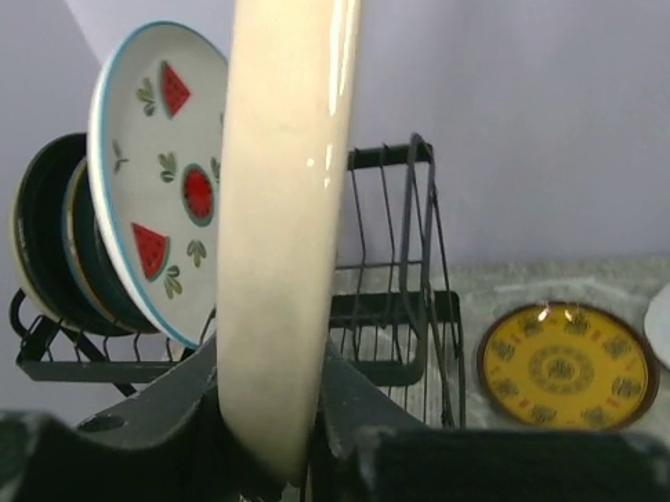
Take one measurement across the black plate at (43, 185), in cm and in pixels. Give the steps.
Actual size ≈ 11.9 cm
Opposite edges: (43, 150), (79, 328)
Size in the image = √((79 - 43)² + (328 - 150)²) = 182 px
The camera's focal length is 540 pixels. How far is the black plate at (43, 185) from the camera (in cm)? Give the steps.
Depth = focal length · actual size / size in the image = 540 · 11.9 / 182 = 35.3 cm
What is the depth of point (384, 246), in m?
0.689
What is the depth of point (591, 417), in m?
0.462
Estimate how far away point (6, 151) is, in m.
0.479
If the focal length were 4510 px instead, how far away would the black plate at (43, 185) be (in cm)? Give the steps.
Depth = focal length · actual size / size in the image = 4510 · 11.9 / 182 = 294.9 cm
